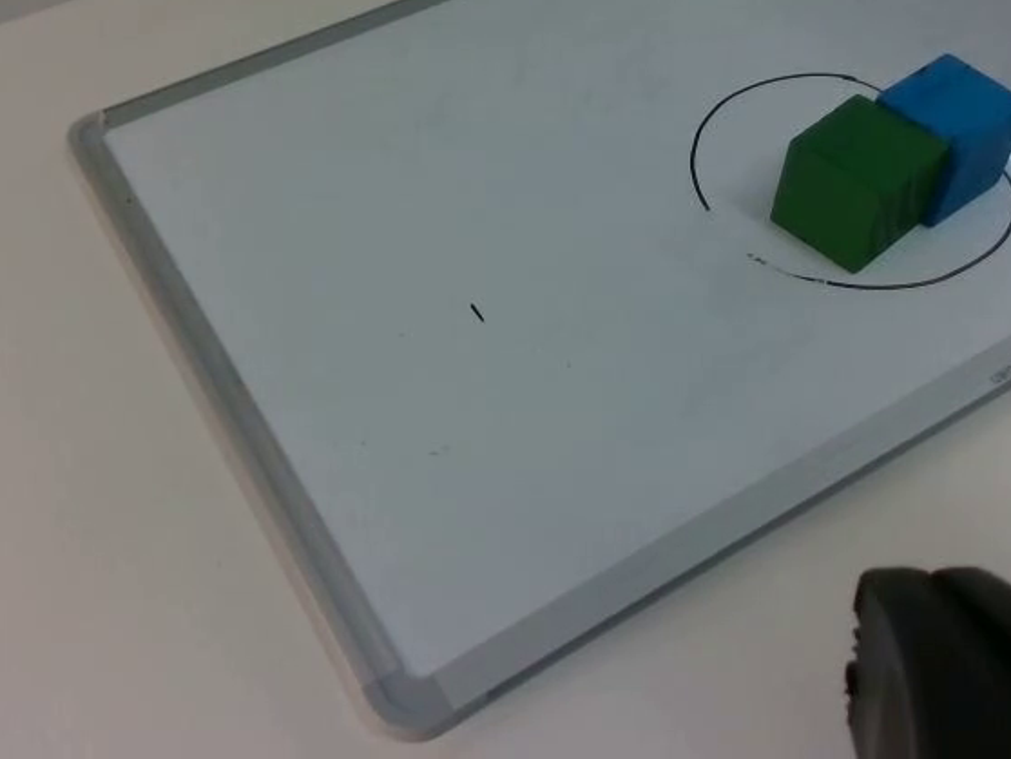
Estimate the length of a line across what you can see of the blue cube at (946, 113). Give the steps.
Actual size ≈ 6.6 cm
Opposite edges: (920, 69), (991, 187)
Size in the image = √((991 - 920)² + (187 - 69)²) = 138 px
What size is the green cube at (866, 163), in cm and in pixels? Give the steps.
Actual size ≈ 6.8 cm
Opposite edges: (814, 247), (897, 115)
Size in the image = √((897 - 814)² + (247 - 115)²) = 156 px
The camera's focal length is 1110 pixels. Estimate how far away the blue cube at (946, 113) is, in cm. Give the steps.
Depth = focal length × actual size / size in the image = 1110 × 6.6 / 138 = 53.1 cm
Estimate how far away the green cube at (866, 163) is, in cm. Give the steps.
Depth = focal length × actual size / size in the image = 1110 × 6.8 / 156 = 48.4 cm
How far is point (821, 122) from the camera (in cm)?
50.3
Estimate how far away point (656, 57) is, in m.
0.620
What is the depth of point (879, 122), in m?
0.502
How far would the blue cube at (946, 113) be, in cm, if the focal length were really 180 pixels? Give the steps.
Depth = focal length × actual size / size in the image = 180 × 6.6 / 138 = 8.6 cm
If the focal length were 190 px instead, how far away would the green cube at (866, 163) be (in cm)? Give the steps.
Depth = focal length × actual size / size in the image = 190 × 6.8 / 156 = 8.3 cm
